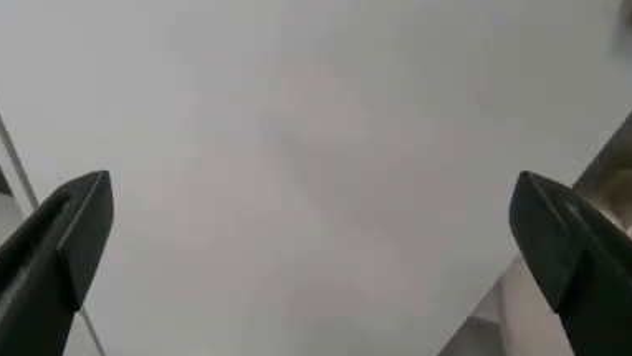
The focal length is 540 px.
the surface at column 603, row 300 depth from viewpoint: 94 mm
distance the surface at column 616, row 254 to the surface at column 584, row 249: 6 mm
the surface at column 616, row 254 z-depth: 95 mm
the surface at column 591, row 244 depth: 99 mm
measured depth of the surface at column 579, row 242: 101 mm
